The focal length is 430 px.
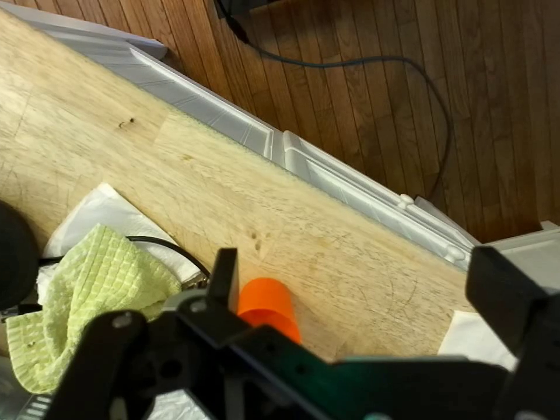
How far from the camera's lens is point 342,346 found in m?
0.523

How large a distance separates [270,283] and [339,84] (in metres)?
1.035

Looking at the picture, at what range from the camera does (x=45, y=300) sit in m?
0.459

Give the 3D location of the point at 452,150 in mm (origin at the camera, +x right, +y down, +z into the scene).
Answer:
(591, -203, 1474)

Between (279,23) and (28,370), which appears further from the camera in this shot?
(279,23)

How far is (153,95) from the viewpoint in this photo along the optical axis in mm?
434

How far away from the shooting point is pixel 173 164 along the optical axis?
452 millimetres

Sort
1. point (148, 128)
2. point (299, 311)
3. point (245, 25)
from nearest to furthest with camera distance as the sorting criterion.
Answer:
point (148, 128) → point (299, 311) → point (245, 25)

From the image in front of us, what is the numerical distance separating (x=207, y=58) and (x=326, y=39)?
14.76 inches

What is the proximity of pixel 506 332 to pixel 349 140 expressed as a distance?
1.339 m

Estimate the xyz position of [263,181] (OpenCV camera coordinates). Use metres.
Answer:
(-0.017, -0.031, 0.460)

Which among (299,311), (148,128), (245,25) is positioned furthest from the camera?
(245,25)

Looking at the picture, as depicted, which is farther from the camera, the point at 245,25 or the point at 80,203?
the point at 245,25

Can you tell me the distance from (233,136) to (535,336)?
558 millimetres

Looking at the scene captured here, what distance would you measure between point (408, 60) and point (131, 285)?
121.7 centimetres

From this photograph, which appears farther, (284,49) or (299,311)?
(284,49)

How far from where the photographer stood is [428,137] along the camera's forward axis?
145.3cm

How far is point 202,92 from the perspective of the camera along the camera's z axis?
874 millimetres

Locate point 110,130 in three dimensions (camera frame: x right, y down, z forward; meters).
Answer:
(-0.176, -0.082, 0.443)

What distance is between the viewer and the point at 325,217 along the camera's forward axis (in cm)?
47.4

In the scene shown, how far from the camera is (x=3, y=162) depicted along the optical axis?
45.4 centimetres

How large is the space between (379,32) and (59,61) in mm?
1125

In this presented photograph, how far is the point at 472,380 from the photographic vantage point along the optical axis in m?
0.090
